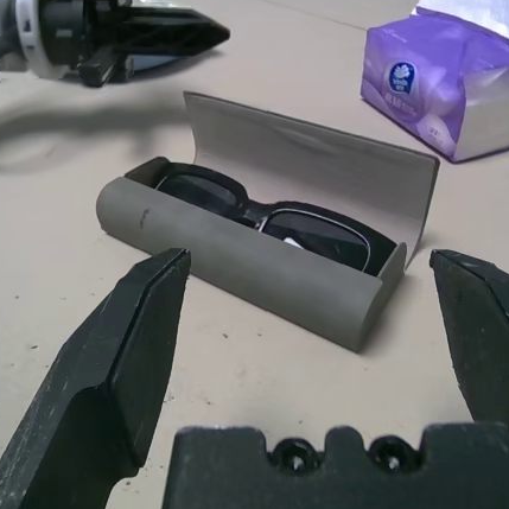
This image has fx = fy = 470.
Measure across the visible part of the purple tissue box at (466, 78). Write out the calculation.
Physical size: about 9.4 cm
Opposite edges: (448, 158), (479, 28)
Size in pixels = sqrt((479 - 448)^2 + (158 - 28)^2) = 134 px
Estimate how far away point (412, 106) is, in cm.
33.3
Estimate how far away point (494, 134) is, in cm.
31.6
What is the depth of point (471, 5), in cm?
32.9
